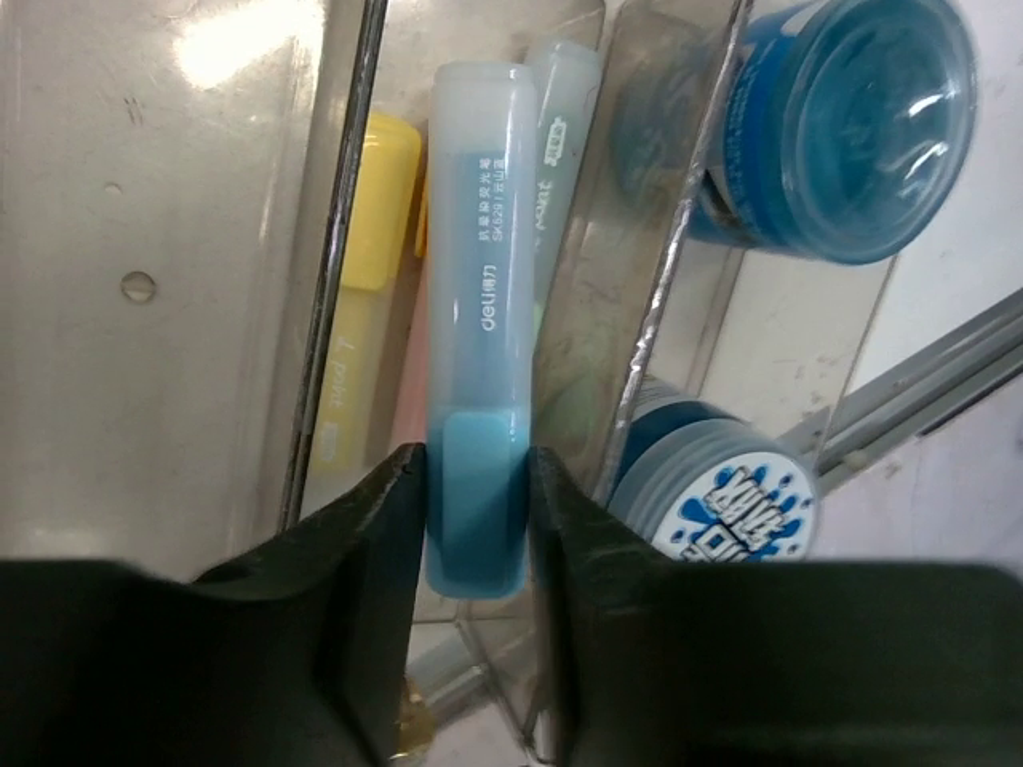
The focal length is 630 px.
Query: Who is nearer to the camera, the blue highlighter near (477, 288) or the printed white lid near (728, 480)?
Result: The blue highlighter
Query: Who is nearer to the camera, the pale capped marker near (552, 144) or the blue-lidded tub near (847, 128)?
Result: The blue-lidded tub
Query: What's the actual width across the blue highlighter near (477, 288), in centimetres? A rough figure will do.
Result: Approx. 2 centimetres
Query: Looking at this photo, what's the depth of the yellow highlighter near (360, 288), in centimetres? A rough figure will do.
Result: Approx. 17 centimetres
